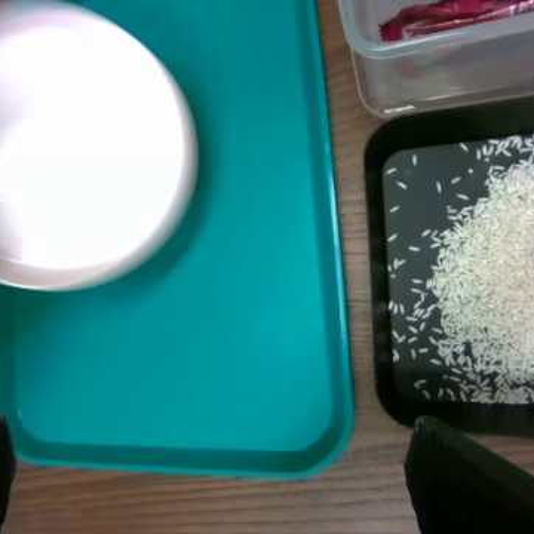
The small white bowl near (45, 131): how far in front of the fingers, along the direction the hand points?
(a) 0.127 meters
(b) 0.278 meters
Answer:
(b)
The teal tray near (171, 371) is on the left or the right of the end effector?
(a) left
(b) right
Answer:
(a)
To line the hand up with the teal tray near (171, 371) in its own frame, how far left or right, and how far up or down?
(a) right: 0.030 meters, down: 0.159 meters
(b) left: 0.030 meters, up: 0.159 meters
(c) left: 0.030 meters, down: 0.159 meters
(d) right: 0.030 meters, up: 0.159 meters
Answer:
(c)
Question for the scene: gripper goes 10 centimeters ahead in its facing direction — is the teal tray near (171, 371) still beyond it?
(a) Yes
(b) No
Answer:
(a)
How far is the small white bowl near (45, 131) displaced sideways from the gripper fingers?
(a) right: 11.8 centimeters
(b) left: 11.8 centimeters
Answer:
(b)
